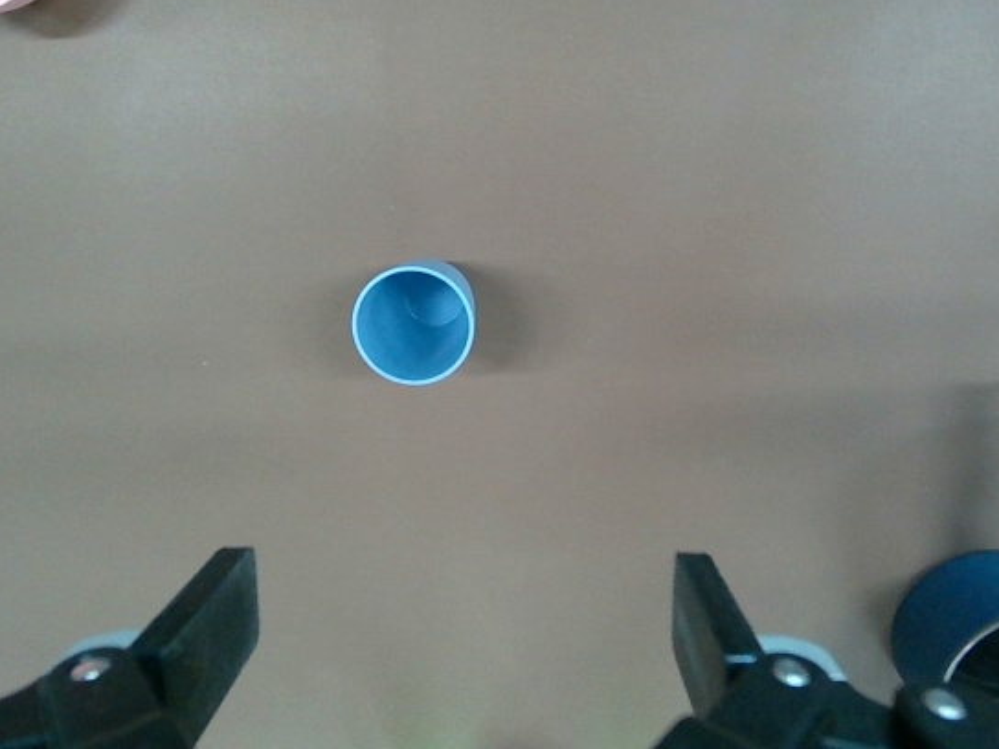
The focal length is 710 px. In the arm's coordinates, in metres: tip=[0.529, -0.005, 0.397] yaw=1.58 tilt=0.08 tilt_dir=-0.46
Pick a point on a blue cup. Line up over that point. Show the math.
Blue cup: pixel (414, 318)
Where the gripper would land: (517, 293)
Error right in the picture: about -0.078 m
Error up in the picture: about -0.015 m
Picture right, in the arm's axes = (cos(yaw), sin(yaw)) = (cos(1.58), sin(1.58)) = (-0.009, 1.000)
Picture up, in the arm's axes = (-sin(yaw), cos(yaw)) = (-1.000, -0.009)
Move = error right * picture right + error up * picture up = -0.078 * (-0.009, 1.000) + (-0.015) * (-1.000, -0.009) = (0.016, -0.078) m
Goal = tip + move = (0.529, -0.005) + (0.016, -0.078) = (0.545, -0.083) m
Length of the move = sqrt(0.016^2 + (-0.078)^2) = 0.080 m
Lined up before the move (within 0.02 m)? 0.080 >= 0.02, so no
